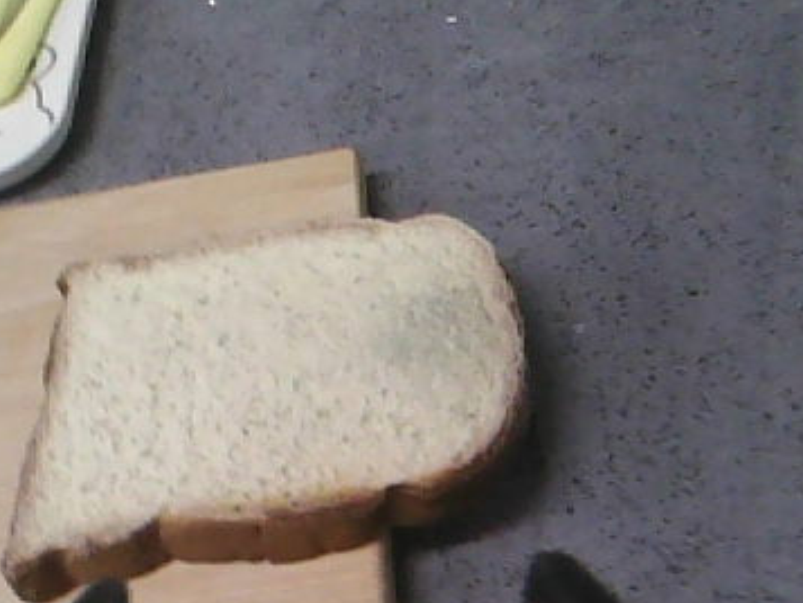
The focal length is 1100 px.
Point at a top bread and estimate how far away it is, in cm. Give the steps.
Position in the image: (275, 397)
Edge pixels: (32, 437), (523, 358)
Apparent size = sqrt((523 - 32)**2 + (437 - 358)**2) = 497 px
Actual size ~ 13.6 cm
Depth = focal length * actual size / apparent size = 1100 * 13.6 / 497 = 30.1 cm
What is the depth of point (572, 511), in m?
0.29
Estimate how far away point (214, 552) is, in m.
0.28
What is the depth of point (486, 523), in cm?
29.7
